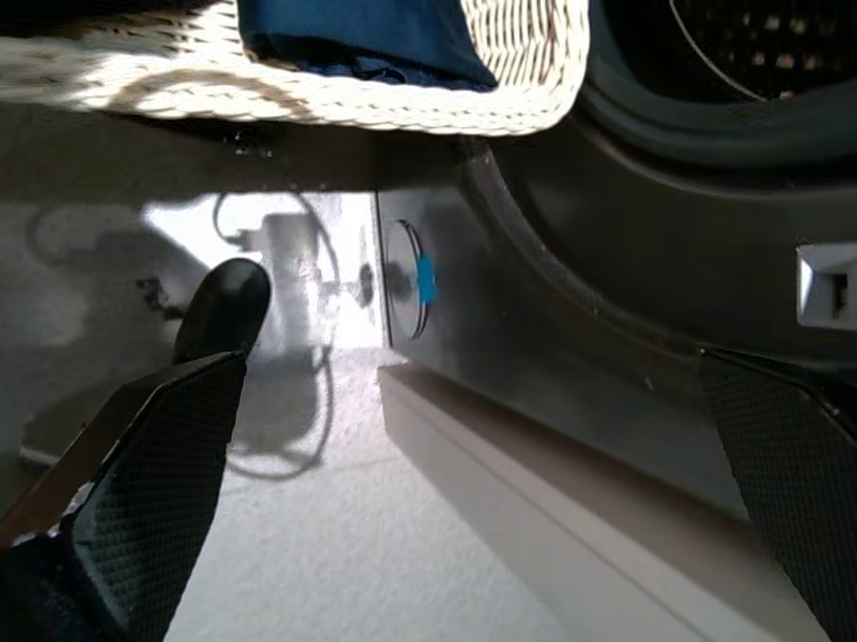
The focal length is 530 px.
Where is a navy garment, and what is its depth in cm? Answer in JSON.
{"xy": [331, 27], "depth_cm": 18.5}
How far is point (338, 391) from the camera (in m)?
0.579
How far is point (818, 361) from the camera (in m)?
0.153
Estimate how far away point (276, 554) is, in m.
0.564
